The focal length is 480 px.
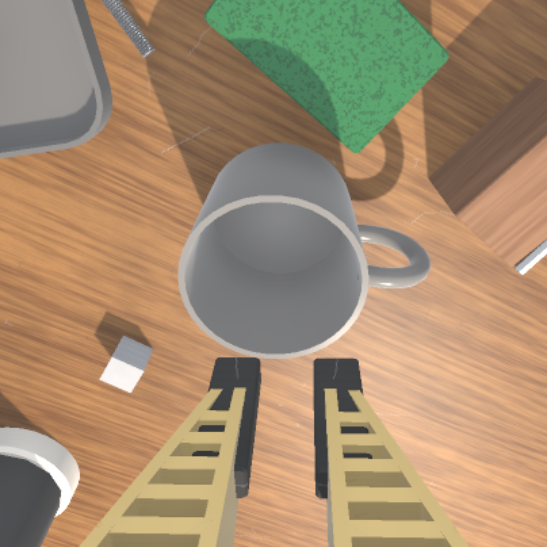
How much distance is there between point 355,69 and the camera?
21.6cm

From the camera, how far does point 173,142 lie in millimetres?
269

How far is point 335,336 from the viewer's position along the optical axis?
0.753ft

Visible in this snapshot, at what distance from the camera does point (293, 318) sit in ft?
0.851

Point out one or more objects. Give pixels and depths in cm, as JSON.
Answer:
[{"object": "sponge", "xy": [324, 26], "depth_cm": 20.7}, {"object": "mug", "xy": [285, 256], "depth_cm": 29.7}, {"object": "bolt", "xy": [113, 3], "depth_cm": 22.6}, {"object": "block", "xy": [534, 167], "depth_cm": 20.9}, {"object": "tray", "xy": [11, 10], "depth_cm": 23.6}]

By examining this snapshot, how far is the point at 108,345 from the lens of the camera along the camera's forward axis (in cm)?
34.4

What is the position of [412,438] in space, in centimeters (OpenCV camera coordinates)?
(10.8, 12.7, 37.7)

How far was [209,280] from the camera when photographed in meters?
0.254

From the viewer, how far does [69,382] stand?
1.192ft

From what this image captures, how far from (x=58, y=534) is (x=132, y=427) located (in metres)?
0.158

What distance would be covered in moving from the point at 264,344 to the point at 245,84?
13.6cm

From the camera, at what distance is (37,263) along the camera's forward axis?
1.027 ft

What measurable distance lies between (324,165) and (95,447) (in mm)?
294

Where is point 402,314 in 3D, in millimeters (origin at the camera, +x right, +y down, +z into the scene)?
(87, 27, 320)
